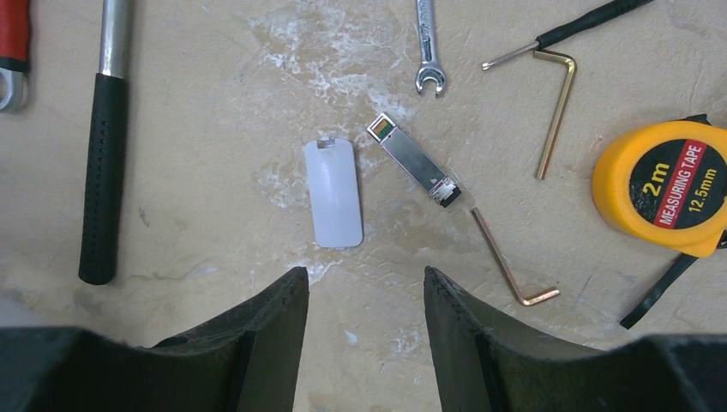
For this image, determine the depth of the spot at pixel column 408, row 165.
19.2cm
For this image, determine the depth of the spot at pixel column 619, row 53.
17.7cm
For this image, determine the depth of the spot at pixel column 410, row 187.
20.3cm
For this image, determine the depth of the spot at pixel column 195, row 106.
21.7cm
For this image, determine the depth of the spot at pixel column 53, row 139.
23.5cm
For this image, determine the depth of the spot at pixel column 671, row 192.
16.4cm
